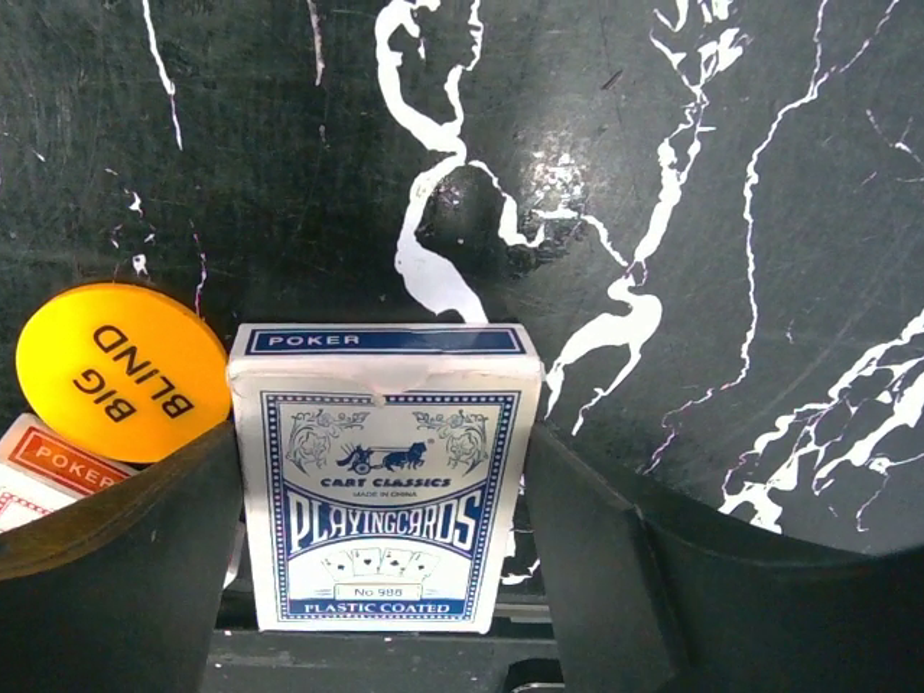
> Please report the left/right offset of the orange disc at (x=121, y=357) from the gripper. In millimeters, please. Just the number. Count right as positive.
-60
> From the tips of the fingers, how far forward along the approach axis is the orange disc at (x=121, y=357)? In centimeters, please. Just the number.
1.0
